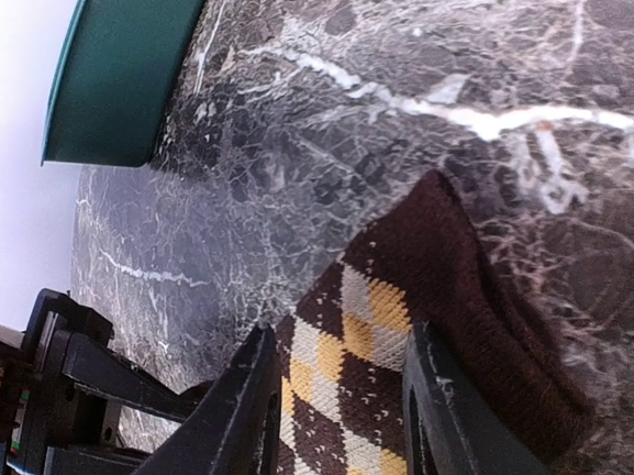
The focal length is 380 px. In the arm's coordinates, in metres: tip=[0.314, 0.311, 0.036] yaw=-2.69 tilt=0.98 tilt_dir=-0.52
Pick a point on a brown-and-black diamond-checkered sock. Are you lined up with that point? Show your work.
Brown-and-black diamond-checkered sock: pixel (415, 266)
Where the gripper would land, going straight down: (390, 335)
Gap right in the picture ~ 0.006 m
Gap up in the picture ~ 0.018 m
Picture right, in the arm's axes = (cos(yaw), sin(yaw)) = (cos(-2.69), sin(-2.69)) = (-0.900, -0.436)
Picture up, in the arm's axes = (-sin(yaw), cos(yaw)) = (0.436, -0.900)
Move = gap right * picture right + gap up * picture up = 0.006 * (-0.900, -0.436) + 0.018 * (0.436, -0.900) = (0.002, -0.019) m
Goal = tip + move = (0.314, 0.311) + (0.002, -0.019) = (0.316, 0.292) m
Distance to move = sqrt(0.002**2 + (-0.019)**2) = 0.019 m
Lined up (within 0.02 m)? 0.019 < 0.02, so yes
